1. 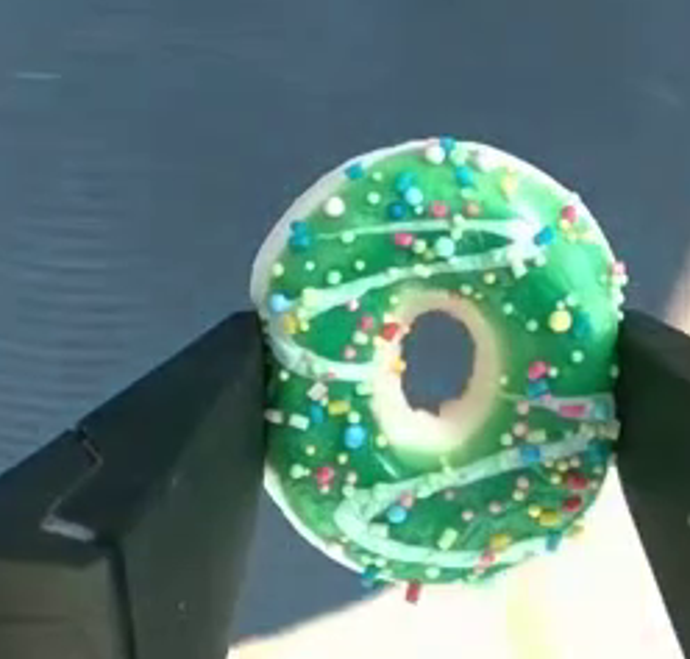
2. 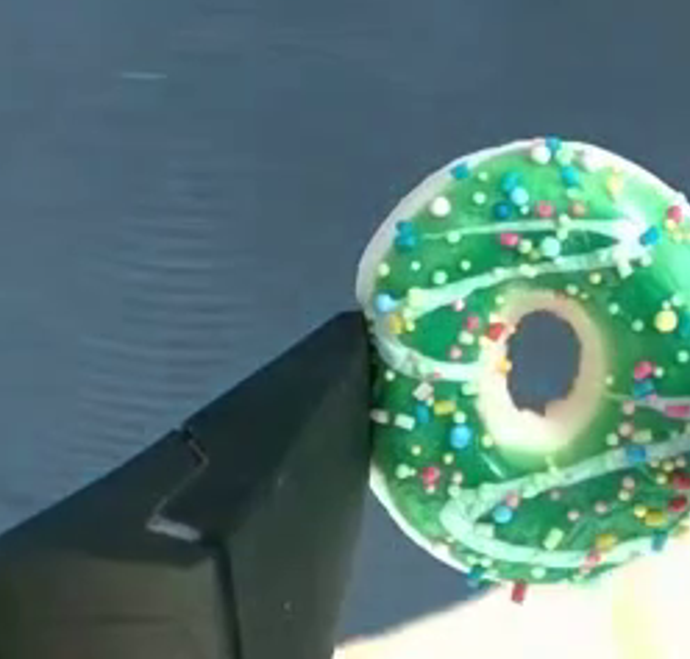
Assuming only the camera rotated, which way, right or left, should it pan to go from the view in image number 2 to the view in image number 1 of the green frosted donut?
right
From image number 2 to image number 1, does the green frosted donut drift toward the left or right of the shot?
left
